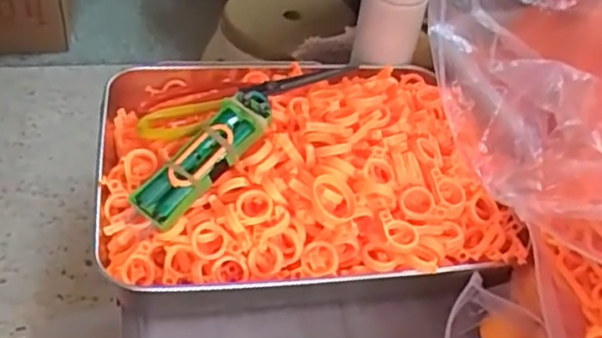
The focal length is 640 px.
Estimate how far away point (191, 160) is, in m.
0.430
